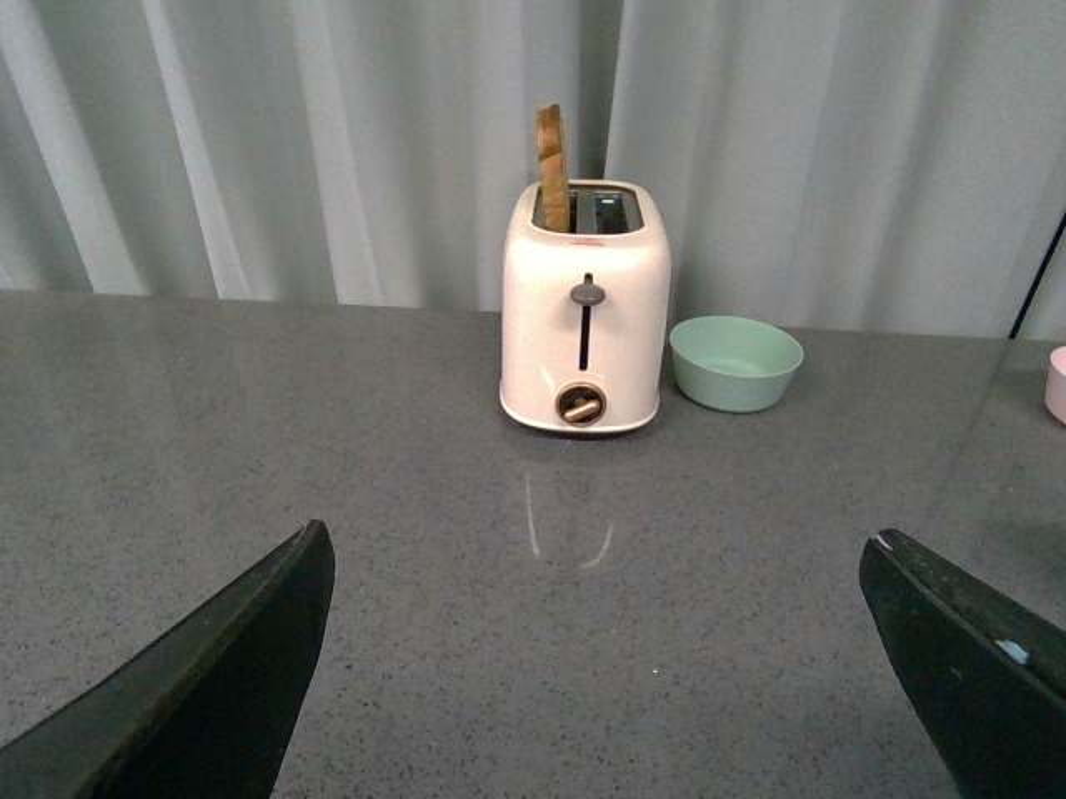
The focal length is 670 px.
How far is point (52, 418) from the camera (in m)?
0.576
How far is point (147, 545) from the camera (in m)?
0.444
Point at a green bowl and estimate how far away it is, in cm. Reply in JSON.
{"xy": [730, 350], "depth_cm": 66.7}
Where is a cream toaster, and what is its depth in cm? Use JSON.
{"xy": [587, 290], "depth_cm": 45.9}
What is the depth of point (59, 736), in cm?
6.0
